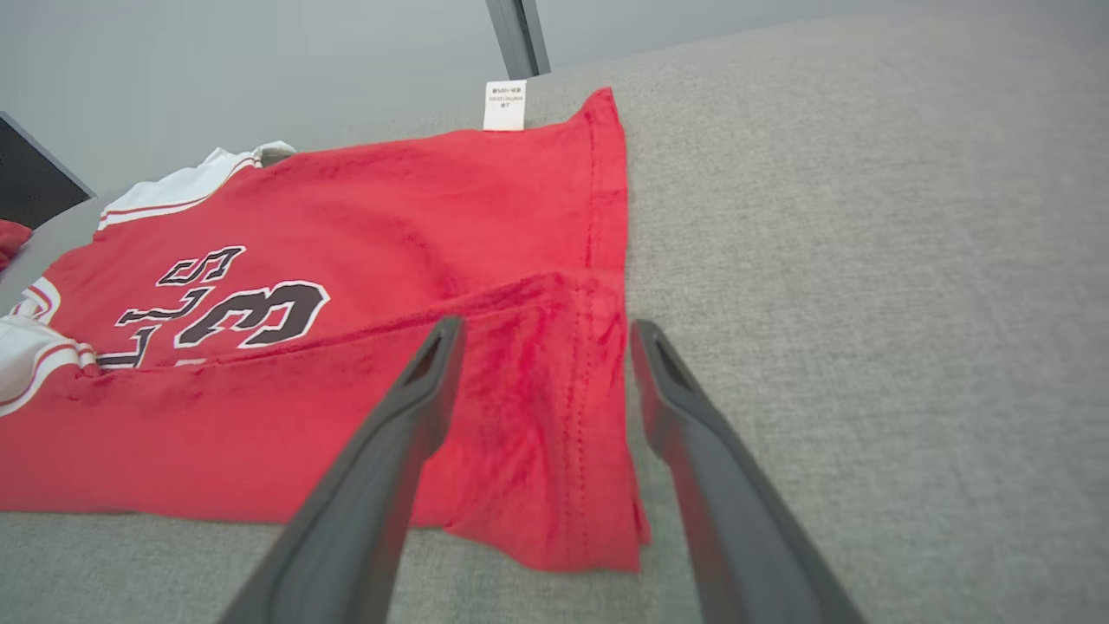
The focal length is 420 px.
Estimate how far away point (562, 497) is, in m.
0.12
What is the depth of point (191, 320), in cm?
21.2
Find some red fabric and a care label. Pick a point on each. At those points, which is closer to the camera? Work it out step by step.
Red fabric: at (463, 222), depth ≈ 20.7 cm
Care label: at (498, 109), depth ≈ 25.7 cm
Comparison: 20.7 < 25.7
Closer to the camera: red fabric
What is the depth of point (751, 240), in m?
0.17
